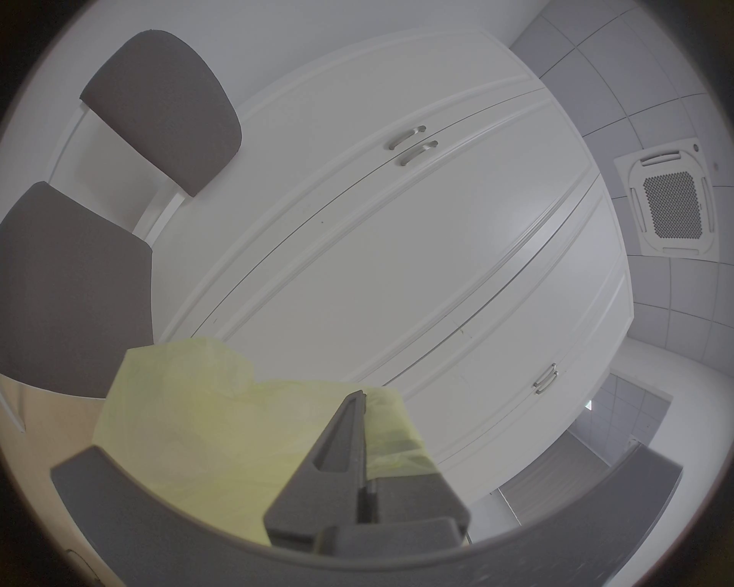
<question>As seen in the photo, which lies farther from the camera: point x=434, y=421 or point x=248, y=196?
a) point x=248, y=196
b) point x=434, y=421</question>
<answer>b</answer>
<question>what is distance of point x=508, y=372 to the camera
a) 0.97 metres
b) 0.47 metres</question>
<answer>b</answer>
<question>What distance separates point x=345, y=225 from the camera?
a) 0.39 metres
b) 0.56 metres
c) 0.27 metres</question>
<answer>a</answer>
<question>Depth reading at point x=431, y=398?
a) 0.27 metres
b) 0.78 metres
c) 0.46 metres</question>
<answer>c</answer>
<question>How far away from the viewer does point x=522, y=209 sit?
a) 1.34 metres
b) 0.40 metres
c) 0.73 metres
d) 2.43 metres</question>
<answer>b</answer>
